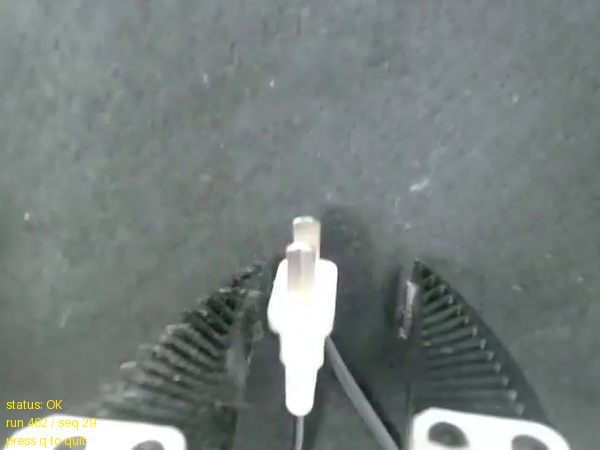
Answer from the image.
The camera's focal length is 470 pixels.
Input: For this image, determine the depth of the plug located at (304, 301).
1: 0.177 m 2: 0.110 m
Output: 2: 0.110 m
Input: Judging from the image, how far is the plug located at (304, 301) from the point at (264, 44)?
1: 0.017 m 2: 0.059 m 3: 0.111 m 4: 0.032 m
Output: 2: 0.059 m
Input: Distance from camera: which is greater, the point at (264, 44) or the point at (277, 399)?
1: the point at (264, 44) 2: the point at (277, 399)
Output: 2: the point at (277, 399)
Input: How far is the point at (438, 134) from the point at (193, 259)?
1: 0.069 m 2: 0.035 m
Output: 1: 0.069 m
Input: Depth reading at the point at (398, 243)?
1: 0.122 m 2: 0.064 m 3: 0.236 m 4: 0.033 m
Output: 1: 0.122 m
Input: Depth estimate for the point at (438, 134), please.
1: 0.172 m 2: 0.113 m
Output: 2: 0.113 m
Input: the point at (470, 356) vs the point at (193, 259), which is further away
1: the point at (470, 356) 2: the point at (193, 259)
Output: 2: the point at (193, 259)
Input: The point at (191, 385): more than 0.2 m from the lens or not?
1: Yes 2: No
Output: 2: No
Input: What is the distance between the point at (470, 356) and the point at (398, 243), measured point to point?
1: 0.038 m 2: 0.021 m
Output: 1: 0.038 m
